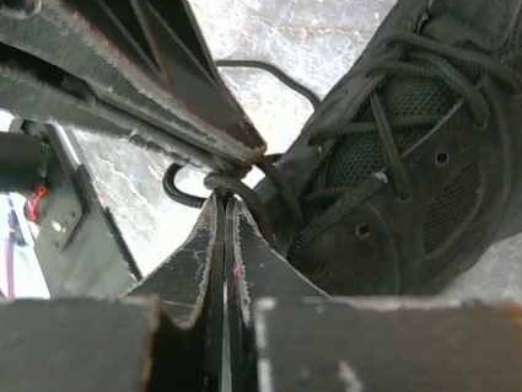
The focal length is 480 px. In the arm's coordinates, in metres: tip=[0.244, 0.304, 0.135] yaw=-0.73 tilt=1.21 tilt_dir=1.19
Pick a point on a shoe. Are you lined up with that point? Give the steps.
Shoe: pixel (479, 109)
Where the gripper would land if lowered straight down: (395, 224)
Offset right in the picture: about 0.067 m
Offset up in the picture: about 0.027 m
Picture right, in the arm's axes = (cos(yaw), sin(yaw)) = (cos(-0.73), sin(-0.73)) = (0.745, -0.667)
Picture up, in the arm's axes = (-sin(yaw), cos(yaw)) = (0.667, 0.745)
Move = offset right * picture right + offset up * picture up = 0.067 * (0.745, -0.667) + 0.027 * (0.667, 0.745) = (0.068, -0.025) m
Target = tip + move = (0.244, 0.304) + (0.068, -0.025) = (0.312, 0.279) m
Distance to move = sqrt(0.068^2 + (-0.025)^2) = 0.072 m
Lined up (within 0.02 m)? 0.072 >= 0.02, so no
